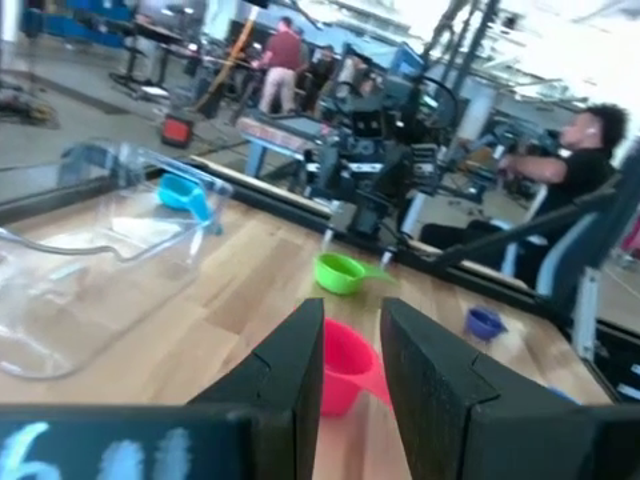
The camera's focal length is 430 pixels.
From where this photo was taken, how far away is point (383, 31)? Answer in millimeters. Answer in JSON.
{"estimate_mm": 3962}
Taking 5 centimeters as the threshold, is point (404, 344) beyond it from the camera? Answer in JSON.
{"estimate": true}
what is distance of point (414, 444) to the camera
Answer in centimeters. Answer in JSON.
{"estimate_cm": 8.1}
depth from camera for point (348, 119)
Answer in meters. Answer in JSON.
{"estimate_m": 0.575}
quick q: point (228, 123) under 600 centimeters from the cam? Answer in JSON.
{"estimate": true}
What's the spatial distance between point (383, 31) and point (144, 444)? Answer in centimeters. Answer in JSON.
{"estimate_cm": 441.5}
